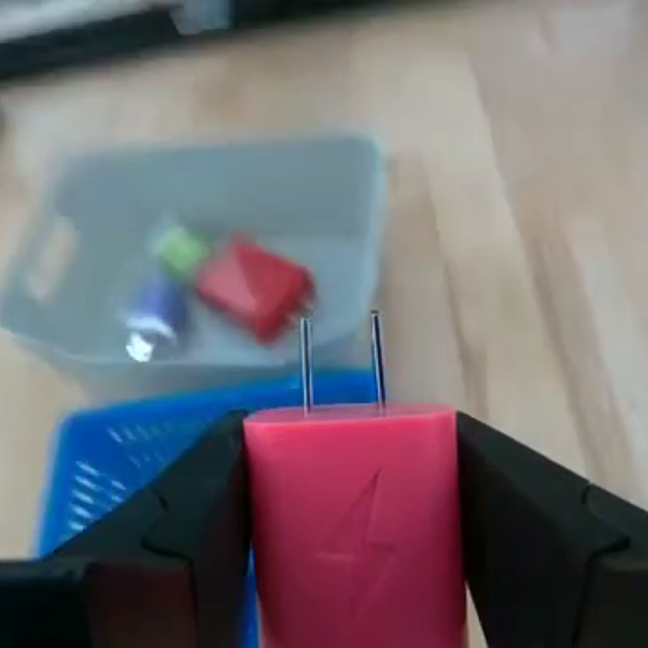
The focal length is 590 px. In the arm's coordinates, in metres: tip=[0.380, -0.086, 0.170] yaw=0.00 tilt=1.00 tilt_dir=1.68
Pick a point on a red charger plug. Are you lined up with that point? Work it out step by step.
Red charger plug: pixel (351, 513)
Spot straight below the gripper: (343, 432)
Error right in the picture ≈ 0.002 m
Error up in the picture ≈ -0.021 m
Picture right, in the arm's axes = (cos(yaw), sin(yaw)) = (cos(0.00), sin(0.00)) = (1.000, 0.000)
Picture up, in the arm's axes = (-sin(yaw), cos(yaw)) = (0.000, 1.000)
Move = error right × picture right + error up × picture up = 0.002 × (1.000, 0.000) + (-0.021) × (0.000, 1.000) = (0.002, -0.021) m
Goal = tip + move = (0.380, -0.086) + (0.002, -0.021) = (0.382, -0.107) m
Length of the move = √(0.002² + (-0.021)²) = 0.021 m
Lined up (within 0.02 m)? 0.021 ≥ 0.02, so no
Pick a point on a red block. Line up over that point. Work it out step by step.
Red block: pixel (254, 285)
Spot straight below the gripper: (343, 432)
Error right in the picture ≈ -0.055 m
Error up in the picture ≈ 0.169 m
Picture right, in the arm's axes = (cos(yaw), sin(yaw)) = (cos(0.00), sin(0.00)) = (1.000, 0.000)
Picture up, in the arm's axes = (-sin(yaw), cos(yaw)) = (0.000, 1.000)
Move = error right × picture right + error up × picture up = -0.055 × (1.000, 0.000) + 0.169 × (0.000, 1.000) = (-0.055, 0.169) m
Goal = tip + move = (0.380, -0.086) + (-0.055, 0.169) = (0.325, 0.083) m
Length of the move = √((-0.055)² + 0.169²) = 0.178 m
Lined up already (within 0.02 m)? 0.178 ≥ 0.02, so no
